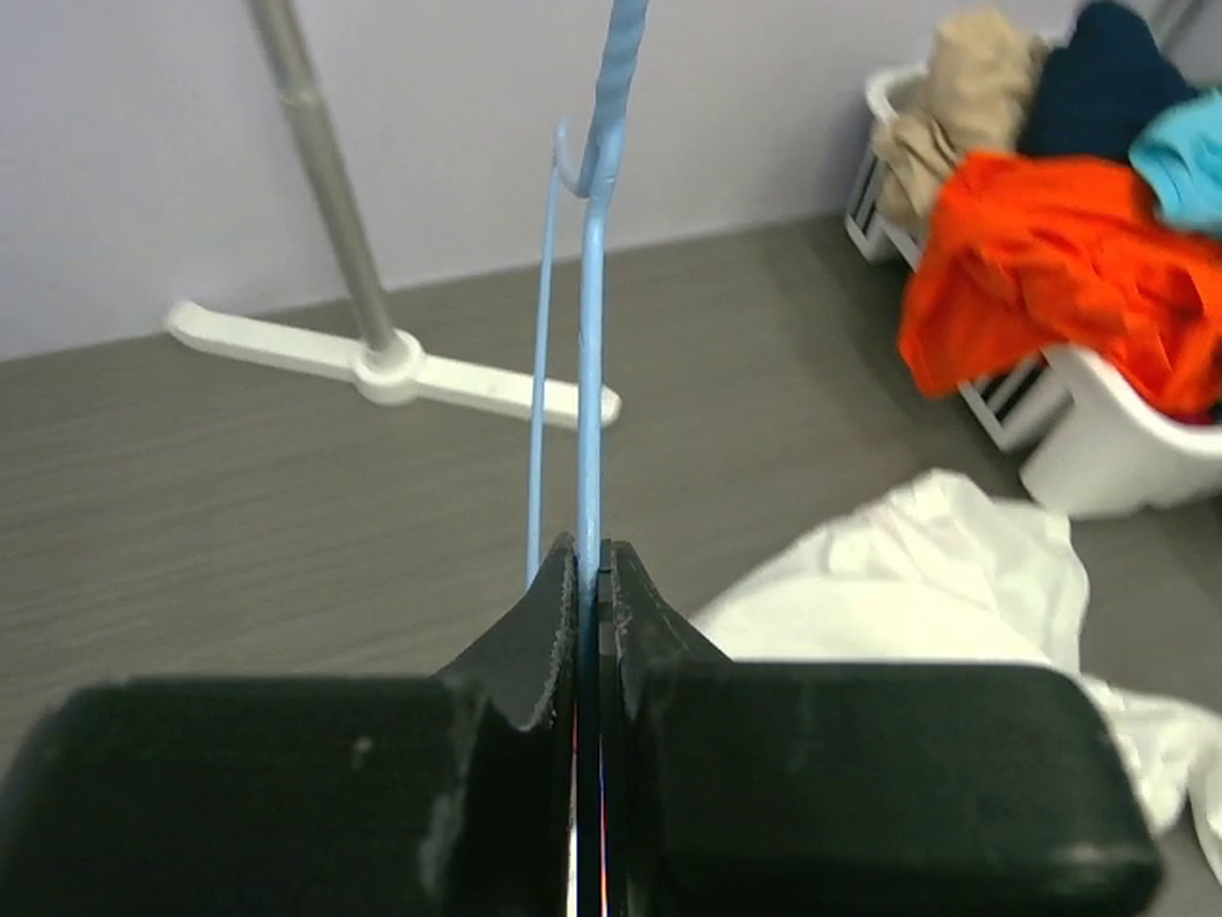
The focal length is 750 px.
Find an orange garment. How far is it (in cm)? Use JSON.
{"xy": [1045, 253], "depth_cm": 45.5}
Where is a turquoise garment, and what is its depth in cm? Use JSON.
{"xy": [1177, 153], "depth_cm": 48.1}
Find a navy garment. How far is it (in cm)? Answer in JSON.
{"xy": [1104, 85], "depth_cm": 48.9}
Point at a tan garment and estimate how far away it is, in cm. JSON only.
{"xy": [974, 96], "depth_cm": 52.0}
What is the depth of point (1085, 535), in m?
0.569
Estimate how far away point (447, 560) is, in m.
0.530
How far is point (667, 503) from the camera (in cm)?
56.5
